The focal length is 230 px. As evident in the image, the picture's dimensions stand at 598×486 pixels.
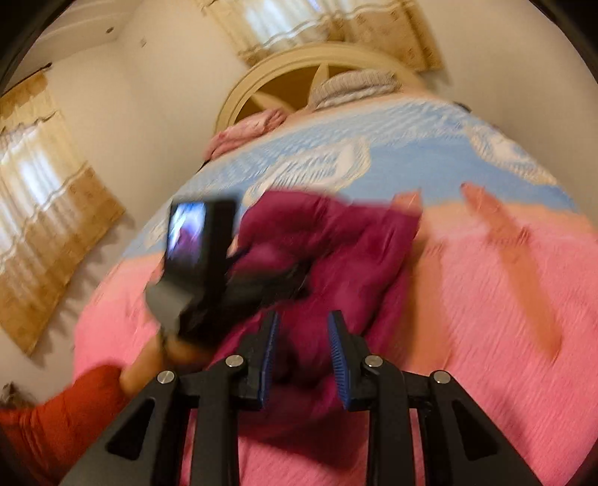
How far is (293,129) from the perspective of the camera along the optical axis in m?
1.039

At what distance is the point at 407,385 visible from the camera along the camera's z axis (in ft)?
0.214

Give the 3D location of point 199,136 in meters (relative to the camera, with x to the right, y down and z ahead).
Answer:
(-1.004, -1.201, 1.890)

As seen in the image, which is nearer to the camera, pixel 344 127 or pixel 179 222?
pixel 179 222

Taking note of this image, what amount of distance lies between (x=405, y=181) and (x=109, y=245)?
2015 millimetres

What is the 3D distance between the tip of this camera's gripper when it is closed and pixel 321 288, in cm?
8.1

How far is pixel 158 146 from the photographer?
180.3cm

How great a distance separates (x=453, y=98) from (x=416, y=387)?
2025 mm

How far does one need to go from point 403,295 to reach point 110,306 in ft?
2.489

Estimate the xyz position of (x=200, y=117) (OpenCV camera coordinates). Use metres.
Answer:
(-0.956, -1.337, 1.743)

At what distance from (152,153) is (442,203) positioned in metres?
2.420

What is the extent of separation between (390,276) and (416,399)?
0.141 meters

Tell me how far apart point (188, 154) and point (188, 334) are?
8.189 ft

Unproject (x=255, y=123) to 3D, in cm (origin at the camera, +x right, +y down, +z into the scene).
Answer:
(-28.4, -83.7, 124.3)

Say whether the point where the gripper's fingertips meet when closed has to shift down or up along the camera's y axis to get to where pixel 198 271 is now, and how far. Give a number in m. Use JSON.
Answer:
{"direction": "up", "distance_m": 0.027}

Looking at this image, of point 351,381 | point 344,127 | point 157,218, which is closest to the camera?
point 351,381

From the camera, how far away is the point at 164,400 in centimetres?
5.2

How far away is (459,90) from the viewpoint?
1.085 metres

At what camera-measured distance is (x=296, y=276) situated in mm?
226

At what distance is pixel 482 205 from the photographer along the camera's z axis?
239 mm

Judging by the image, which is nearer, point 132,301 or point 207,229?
point 207,229

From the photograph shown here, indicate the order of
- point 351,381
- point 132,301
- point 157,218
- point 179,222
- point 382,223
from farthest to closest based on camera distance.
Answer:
point 157,218 → point 132,301 → point 382,223 → point 179,222 → point 351,381

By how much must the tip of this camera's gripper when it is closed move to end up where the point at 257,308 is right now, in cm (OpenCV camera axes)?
(-3.7, 0.6, 5.7)

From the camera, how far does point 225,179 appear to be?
824mm

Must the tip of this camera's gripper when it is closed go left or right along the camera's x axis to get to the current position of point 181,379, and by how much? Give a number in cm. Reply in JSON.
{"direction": "left", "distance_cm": 4.4}

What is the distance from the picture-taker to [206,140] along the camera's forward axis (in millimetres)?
1914
